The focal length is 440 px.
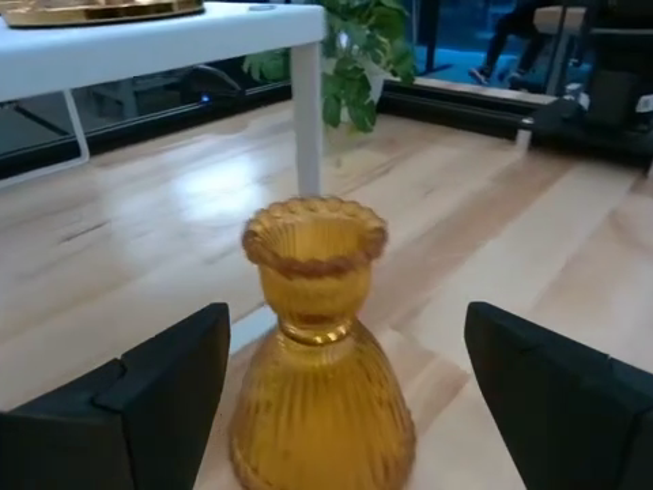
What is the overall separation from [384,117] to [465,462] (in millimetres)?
425

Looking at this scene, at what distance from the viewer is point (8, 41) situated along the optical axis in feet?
0.35

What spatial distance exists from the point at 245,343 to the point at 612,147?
1.135 ft

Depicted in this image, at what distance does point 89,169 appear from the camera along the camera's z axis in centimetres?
41.1

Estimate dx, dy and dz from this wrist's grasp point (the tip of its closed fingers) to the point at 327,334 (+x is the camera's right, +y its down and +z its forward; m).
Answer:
(-0.006, 0.006, 0.018)

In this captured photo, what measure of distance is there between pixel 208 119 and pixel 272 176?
0.19 metres

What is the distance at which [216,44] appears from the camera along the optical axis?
0.484ft

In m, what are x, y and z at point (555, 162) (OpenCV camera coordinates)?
(0.203, -0.073, 0.396)

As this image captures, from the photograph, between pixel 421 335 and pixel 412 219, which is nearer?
pixel 421 335

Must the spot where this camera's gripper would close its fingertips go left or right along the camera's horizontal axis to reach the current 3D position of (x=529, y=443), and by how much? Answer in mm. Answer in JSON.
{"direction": "right", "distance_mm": 32}

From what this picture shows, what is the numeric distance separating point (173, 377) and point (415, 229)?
0.831 ft

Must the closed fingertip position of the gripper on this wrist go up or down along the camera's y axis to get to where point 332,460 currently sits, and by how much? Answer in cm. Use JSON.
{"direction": "down", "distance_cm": 4.8}

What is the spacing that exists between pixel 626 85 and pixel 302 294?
385mm

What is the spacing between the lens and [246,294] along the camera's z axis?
0.25 m

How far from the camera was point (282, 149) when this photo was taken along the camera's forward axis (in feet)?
1.47

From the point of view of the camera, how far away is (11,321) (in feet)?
0.75

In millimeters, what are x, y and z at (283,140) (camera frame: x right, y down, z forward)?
(-46, -110, 467)

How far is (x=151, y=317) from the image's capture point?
0.763ft

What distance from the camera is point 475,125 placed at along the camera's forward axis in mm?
456

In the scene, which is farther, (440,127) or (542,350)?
(440,127)

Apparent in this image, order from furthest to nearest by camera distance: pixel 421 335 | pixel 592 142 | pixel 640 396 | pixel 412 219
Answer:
pixel 592 142 → pixel 412 219 → pixel 421 335 → pixel 640 396

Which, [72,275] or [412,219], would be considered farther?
[412,219]

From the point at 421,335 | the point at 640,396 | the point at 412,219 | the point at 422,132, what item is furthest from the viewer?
the point at 422,132

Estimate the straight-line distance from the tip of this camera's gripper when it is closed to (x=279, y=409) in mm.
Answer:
50

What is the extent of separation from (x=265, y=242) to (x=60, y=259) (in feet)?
0.75

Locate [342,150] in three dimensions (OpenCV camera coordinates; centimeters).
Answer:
(1.5, -9.3, 43.8)

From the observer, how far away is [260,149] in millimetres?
448
